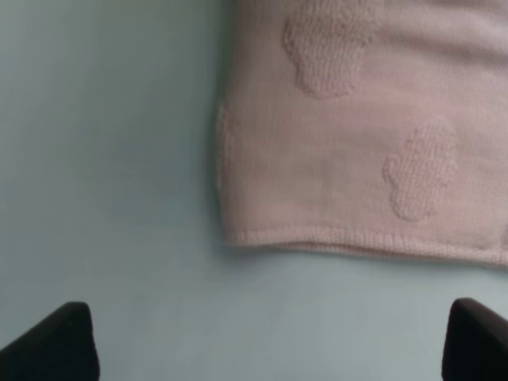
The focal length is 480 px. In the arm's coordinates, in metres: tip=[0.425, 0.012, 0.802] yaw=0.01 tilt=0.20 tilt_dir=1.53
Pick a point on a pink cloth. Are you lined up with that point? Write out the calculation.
Pink cloth: pixel (363, 128)
Where the gripper would land: (255, 244)
Offset right in the picture ≈ 0.039 m
Offset up in the picture ≈ 0.042 m
Picture right, in the arm's axes = (cos(yaw), sin(yaw)) = (cos(0.01), sin(0.01)) = (1.000, 0.010)
Picture up, in the arm's axes = (-sin(yaw), cos(yaw)) = (-0.010, 1.000)
Move = offset right × picture right + offset up × picture up = 0.039 × (1.000, 0.010) + 0.042 × (-0.010, 1.000) = (0.039, 0.042) m
Target = tip + move = (0.425, 0.012) + (0.039, 0.042) = (0.464, 0.054) m
Length of the move = √(0.039² + 0.042²) = 0.057 m
Lined up (within 0.02 m)? 0.057 ≥ 0.02, so no
